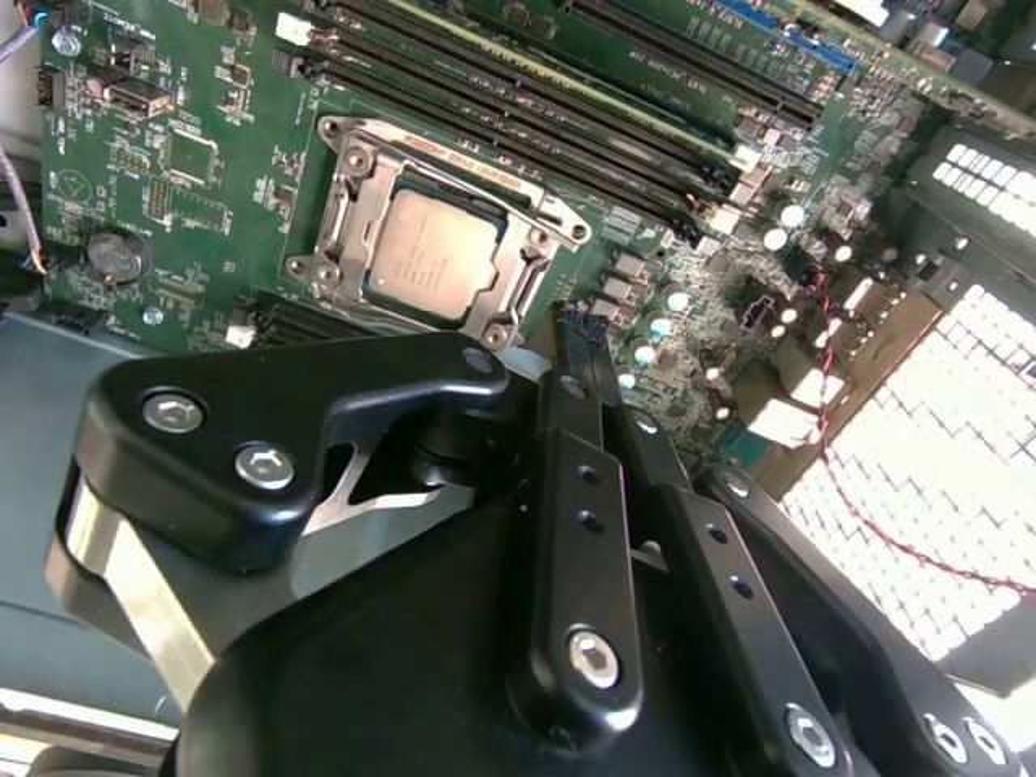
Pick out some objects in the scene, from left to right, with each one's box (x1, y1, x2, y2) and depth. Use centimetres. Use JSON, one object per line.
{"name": "green motherboard", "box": [40, 0, 1031, 455], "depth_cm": 21.8}
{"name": "silver CPU processor", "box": [287, 117, 592, 350], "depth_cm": 23.3}
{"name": "black RAM slot", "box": [321, 34, 720, 202], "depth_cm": 21.3}
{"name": "black RAM slot", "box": [562, 0, 822, 128], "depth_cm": 19.7}

